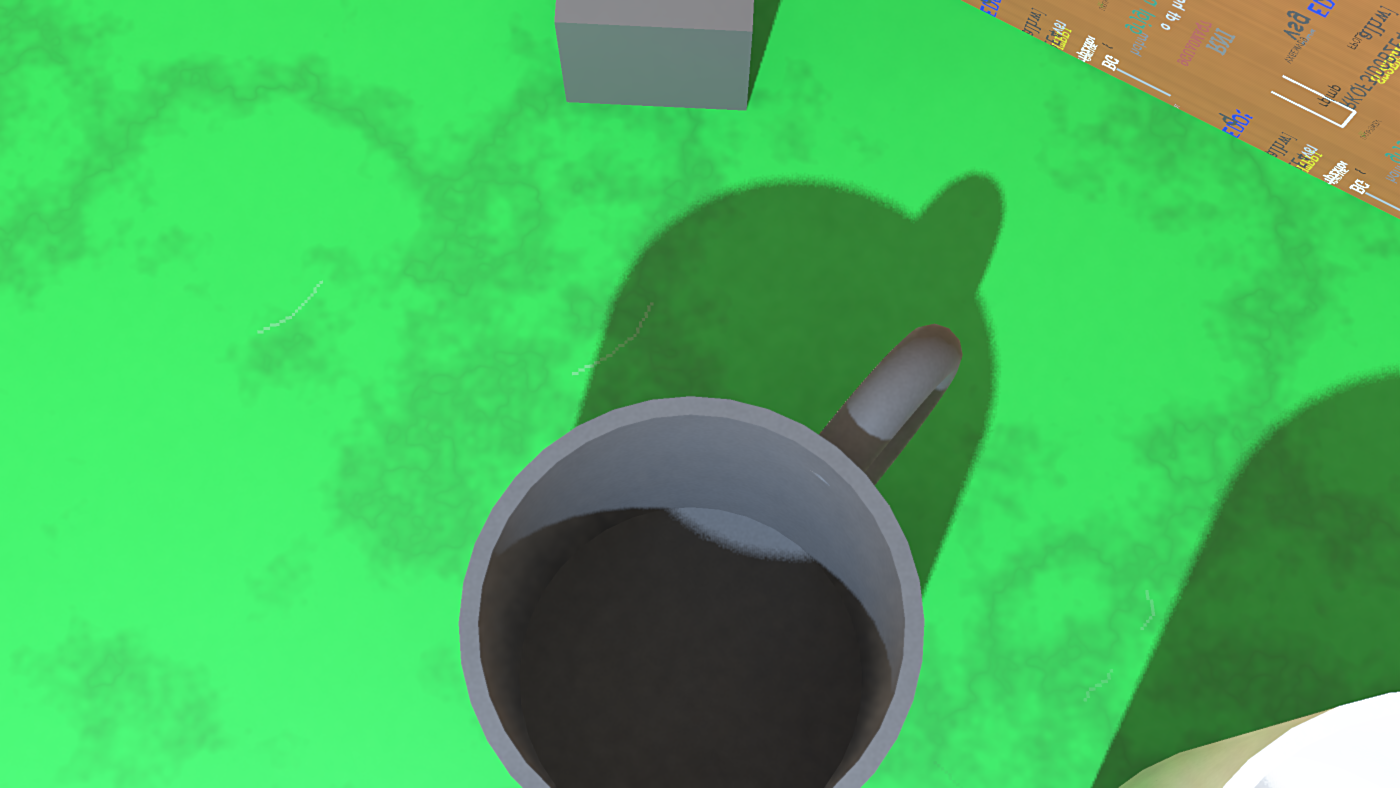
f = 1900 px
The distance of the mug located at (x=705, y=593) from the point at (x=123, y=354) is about 12.8 centimeters.
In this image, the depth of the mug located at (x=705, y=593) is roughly 37.0 centimeters.
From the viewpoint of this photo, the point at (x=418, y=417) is 38.3 centimeters away.
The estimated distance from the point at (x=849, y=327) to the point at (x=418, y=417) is 8.9 centimeters.
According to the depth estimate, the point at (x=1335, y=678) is 37.1 centimeters from the camera.
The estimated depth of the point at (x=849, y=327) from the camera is 38.8 centimeters.
